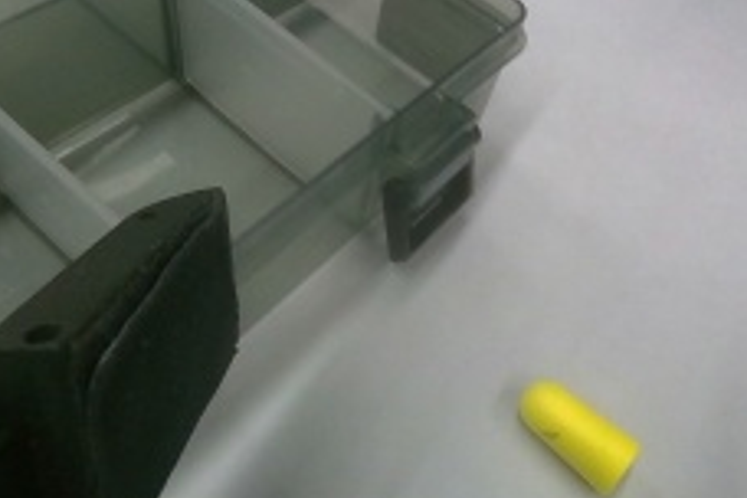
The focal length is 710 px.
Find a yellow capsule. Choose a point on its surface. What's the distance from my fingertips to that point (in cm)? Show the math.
Where the fingertips would meet: at (513, 228), depth ≈ 11.4 cm
Yellow capsule: at (578, 437), depth ≈ 13.9 cm
Ahead = object depth − fingertip depth = 13.9 − 11.4 = 2.5 cm
Right of the fingertips ≈ 1.5 cm
Down from the fingertips ≈ 4.3 cm
Total distance = √(ahead² + right² + down²) = √(2.5² + 1.5² + 4.3²) = 5.2 cm
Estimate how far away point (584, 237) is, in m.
0.182
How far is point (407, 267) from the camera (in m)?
0.165
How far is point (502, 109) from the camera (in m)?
0.201
